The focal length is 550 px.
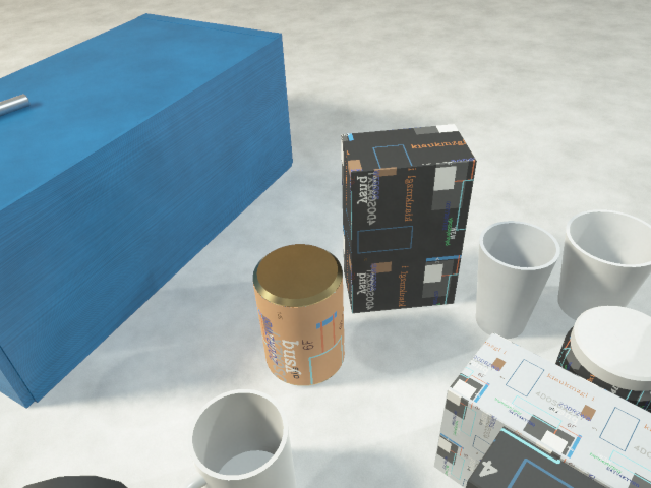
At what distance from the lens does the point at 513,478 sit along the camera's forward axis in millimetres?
253

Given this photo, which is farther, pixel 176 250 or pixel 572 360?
pixel 176 250

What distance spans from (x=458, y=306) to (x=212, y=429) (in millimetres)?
280

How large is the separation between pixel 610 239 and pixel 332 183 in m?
0.34

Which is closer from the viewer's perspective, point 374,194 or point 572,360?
point 572,360

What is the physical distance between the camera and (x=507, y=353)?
386 millimetres

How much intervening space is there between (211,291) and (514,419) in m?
0.35

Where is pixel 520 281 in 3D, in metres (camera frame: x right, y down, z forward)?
(0.163, 0.031, 0.466)

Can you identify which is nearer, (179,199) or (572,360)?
(572,360)

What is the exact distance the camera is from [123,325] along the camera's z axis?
0.56 metres

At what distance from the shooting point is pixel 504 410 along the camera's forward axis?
0.35m

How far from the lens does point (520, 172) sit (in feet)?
2.43

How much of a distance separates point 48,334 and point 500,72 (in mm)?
849

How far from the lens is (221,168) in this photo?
24.82 inches

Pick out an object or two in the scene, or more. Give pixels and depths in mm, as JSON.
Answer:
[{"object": "box", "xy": [404, 216], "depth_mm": 483}, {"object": "can", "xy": [301, 313], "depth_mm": 427}, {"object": "cup", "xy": [510, 284], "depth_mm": 472}]

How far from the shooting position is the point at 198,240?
24.88 inches

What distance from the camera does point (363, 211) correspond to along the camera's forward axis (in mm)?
475

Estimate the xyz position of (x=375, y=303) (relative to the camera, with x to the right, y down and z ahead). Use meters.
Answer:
(0.050, 0.059, 0.550)
